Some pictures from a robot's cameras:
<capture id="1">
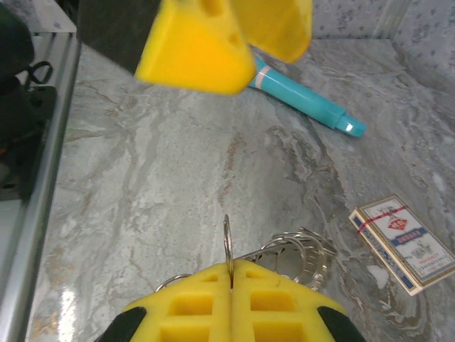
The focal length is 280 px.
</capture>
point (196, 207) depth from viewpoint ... 11 inches
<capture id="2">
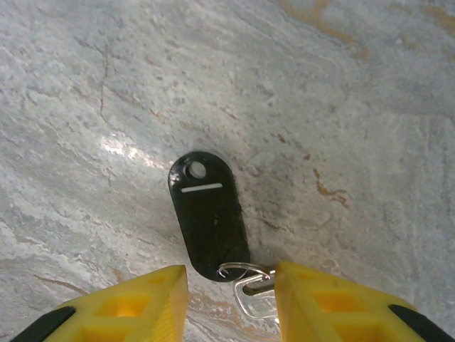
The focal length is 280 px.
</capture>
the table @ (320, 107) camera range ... 3 inches
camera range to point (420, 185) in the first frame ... 14 inches
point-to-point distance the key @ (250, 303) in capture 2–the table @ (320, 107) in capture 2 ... 3 inches
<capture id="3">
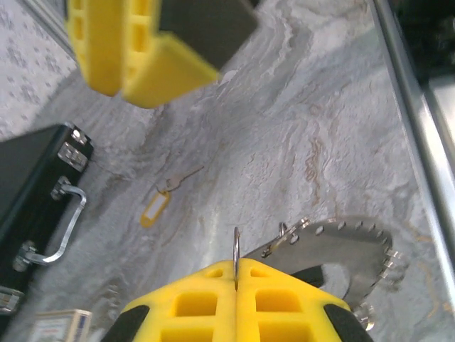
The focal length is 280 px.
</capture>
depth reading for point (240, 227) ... 11 inches
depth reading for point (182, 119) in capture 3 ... 16 inches
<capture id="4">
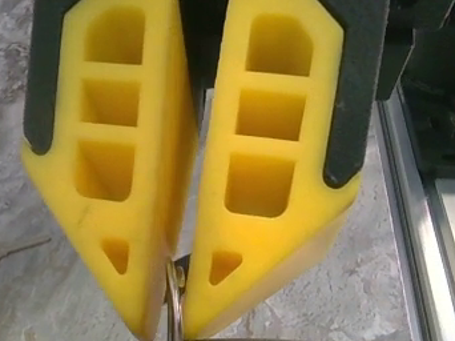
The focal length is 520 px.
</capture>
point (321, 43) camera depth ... 3 inches
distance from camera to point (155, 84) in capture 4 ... 4 inches
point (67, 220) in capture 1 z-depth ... 10 inches
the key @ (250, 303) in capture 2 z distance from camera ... 4 inches
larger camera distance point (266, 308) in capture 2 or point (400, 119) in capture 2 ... Point (266, 308) in capture 2
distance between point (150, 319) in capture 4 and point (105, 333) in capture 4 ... 8 inches
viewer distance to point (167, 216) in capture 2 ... 4 inches
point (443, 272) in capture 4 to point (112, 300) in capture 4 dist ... 10 inches
